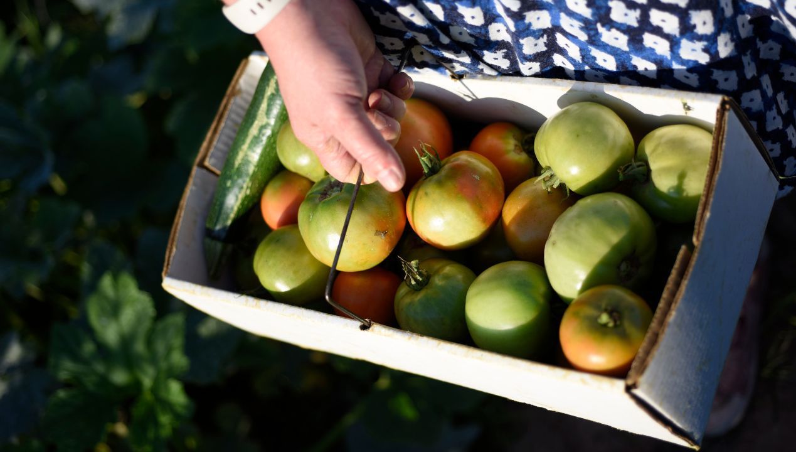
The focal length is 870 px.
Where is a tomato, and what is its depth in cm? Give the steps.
Pixel: (600, 245)
Edges: (547, 271), (651, 220)
Apparent size = √((651 - 547)² + (271 - 220)²) = 116 px
Actual size ≈ 7.5 cm
Distance = focal length · actual size / apparent size = 870 · 7.5 / 116 = 56.2 cm
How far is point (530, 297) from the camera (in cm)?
57.6
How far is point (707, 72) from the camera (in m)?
0.582
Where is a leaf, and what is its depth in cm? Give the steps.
Pixel: (121, 324)
Edges: (116, 277), (127, 383)
Apparent size = √((127 - 116)² + (383 - 277)²) = 107 px
Actual size ≈ 9.7 cm
Distance = focal length · actual size / apparent size = 870 · 9.7 / 107 = 78.9 cm
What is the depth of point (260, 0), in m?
0.591
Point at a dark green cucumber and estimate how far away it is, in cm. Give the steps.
Pixel: (244, 170)
Edges: (209, 274), (273, 69)
Apparent size = √((273 - 209)² + (274 - 69)²) = 215 px
Actual size ≈ 18.1 cm
Distance = focal length · actual size / apparent size = 870 · 18.1 / 215 = 73.2 cm
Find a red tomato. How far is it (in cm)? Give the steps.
Pixel: (455, 200)
Edges: (423, 238), (488, 161)
Apparent size = √((488 - 423)² + (238 - 161)²) = 101 px
Actual size ≈ 7.3 cm
Distance = focal length · actual size / apparent size = 870 · 7.3 / 101 = 62.9 cm
